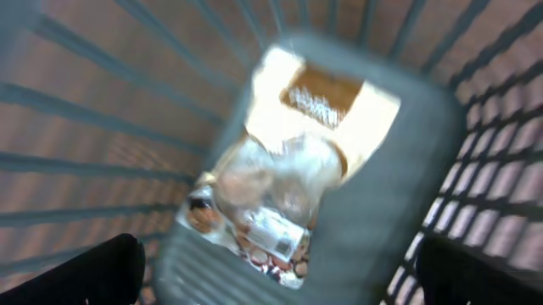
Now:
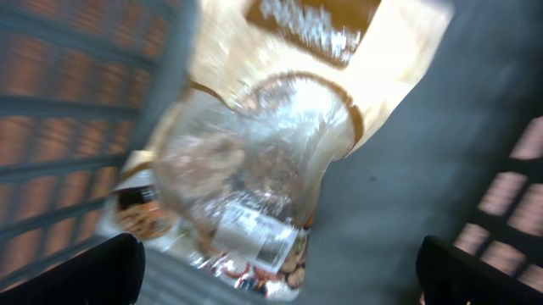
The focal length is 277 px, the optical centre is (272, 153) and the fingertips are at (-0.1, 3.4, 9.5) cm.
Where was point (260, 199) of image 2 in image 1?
[281, 208]
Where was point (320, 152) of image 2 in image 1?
[320, 181]
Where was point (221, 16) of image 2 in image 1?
[265, 98]
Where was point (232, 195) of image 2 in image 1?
[263, 204]
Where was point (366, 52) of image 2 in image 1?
[349, 122]
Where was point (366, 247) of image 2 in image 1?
[349, 251]
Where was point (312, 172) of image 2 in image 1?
[315, 192]
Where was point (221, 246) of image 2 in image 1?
[251, 240]
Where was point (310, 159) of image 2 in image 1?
[314, 185]
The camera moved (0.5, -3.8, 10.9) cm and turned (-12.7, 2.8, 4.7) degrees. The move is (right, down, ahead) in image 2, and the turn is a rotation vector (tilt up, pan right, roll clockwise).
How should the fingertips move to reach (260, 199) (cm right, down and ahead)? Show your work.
Match in image 1: (281, 208)
Lens distortion: small
Without the rotation = (281, 208) rotated by (12.7, -2.8, -4.7) degrees = (269, 146)
Disparity in y = 146 - 199 = -53 px
Pixels from centre = 146 - 153 = -7 px
Depth = (focal length * move down - pixels from centre * move ahead) / disparity = (277 * (-3.8) - (-7) * 10.9) / (-53) = (-1052.6 - (-76.3)) / (-53) = -976.3 / (-53) = 18.4 cm
Right of the camera = (x - centre x) * depth / focal length = (260 - 272) * 18.4 / 277 = -0.8 cm
Down from the camera = (y - centre y) * depth / focal length = (199 - 153) * 18.4 / 277 = 3.1 cm
Offset = (right, down, depth) - fingertips = (-0.8, 3.1, 18.4) - (-0.1, 3.4, 9.5) = (-0.7, -0.3, 8.9) cm
Would closing now pinch that exact spot? no
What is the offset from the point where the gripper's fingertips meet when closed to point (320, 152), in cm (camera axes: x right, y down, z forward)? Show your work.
Match in image 1: (320, 181)
Lens distortion: small
Without the rotation = (320, 181) rotated by (12.7, -2.8, -4.7) degrees = (306, 116)
Disparity in y = 116 - 152 = -36 px
Pixels from centre = 116 - 153 = -37 px
Depth = (focal length * move down - pixels from centre * move ahead) / disparity = (277 * (-3.8) - (-37) * 10.9) / (-36) = (-1052.6 - (-403.3)) / (-36) = -649.3 / (-36) = 18.0 cm
Right of the camera = (x - centre x) * depth / focal length = (320 - 272) * 18.0 / 277 = 3.1 cm
Down from the camera = (y - centre y) * depth / focal length = (152 - 153) * 18.0 / 277 = -0.1 cm
Offset = (right, down, depth) - fingertips = (3.1, -0.1, 18.0) - (-0.1, 3.4, 9.5) = (3.2, -3.5, 8.5) cm
Would closing now pinch that exact spot? no
